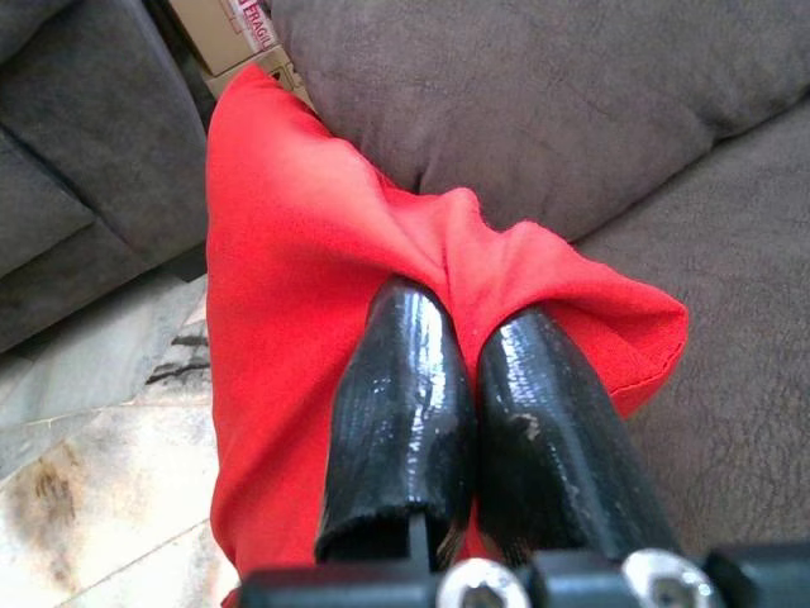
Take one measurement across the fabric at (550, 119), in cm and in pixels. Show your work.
Real span ≈ 21.7 cm
Edge pixels: (323, 119), (765, 119)
Span in pixels = 765 - 323 = 442 px
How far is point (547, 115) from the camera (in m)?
0.222
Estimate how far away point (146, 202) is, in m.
0.774
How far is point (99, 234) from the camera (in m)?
0.783
